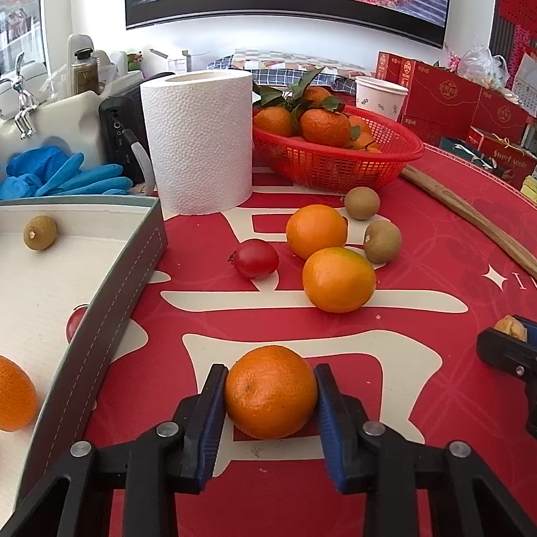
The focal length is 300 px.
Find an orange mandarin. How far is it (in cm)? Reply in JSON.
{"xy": [270, 392], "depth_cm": 9.6}
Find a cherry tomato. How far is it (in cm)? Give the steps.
Location: (256, 258)
Edge pixels: (237, 271), (273, 247)
Apparent size = √((273 − 237)² + (271 − 247)²) = 43 px
Actual size ≈ 2.4 cm
Depth = focal length × actual size ÷ apparent size = 300 × 2.4 ÷ 43 = 16.7 cm
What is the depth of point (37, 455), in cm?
7.0
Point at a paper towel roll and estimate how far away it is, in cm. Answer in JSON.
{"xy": [200, 139], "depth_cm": 16.3}
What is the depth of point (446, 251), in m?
0.195
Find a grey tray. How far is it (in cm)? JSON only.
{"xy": [123, 279], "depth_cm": 13.0}
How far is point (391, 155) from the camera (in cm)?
18.2
